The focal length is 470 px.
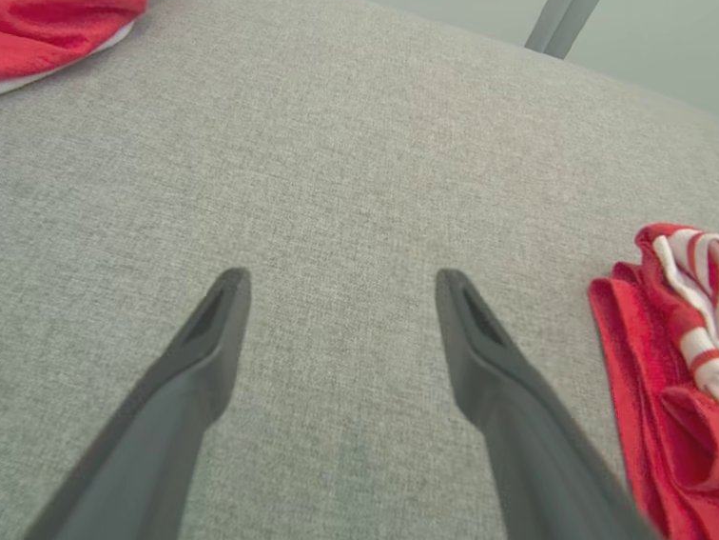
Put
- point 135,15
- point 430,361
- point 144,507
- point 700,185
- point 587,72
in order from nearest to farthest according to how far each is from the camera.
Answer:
1. point 144,507
2. point 430,361
3. point 135,15
4. point 700,185
5. point 587,72

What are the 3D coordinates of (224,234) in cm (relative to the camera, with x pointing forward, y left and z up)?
(16.8, 4.9, 1.3)

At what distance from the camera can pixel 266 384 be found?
0.14 meters

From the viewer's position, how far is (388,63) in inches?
11.11

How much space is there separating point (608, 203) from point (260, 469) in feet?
0.68

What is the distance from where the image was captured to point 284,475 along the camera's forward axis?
5.14 inches

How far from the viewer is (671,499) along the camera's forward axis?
14.6cm

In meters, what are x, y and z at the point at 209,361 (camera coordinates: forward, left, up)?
(0.080, 0.026, -0.016)

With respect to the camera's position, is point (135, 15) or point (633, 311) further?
point (135, 15)

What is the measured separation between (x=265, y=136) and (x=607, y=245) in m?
0.16

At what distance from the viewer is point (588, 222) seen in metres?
0.23

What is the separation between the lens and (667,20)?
62.8cm

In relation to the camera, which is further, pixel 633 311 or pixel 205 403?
pixel 633 311

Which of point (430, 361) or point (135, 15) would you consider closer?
point (430, 361)

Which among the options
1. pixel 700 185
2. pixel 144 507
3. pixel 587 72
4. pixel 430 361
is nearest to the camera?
pixel 144 507

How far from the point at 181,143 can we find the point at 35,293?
0.08m

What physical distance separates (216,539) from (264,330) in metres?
0.06

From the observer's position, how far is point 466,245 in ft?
0.64

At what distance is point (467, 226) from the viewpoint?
0.666 feet

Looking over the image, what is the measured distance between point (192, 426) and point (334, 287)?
0.10m

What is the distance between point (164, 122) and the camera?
0.20 m

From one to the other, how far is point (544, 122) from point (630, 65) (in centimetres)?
52.6

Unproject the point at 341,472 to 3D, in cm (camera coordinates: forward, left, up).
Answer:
(13.5, 0.5, -5.8)
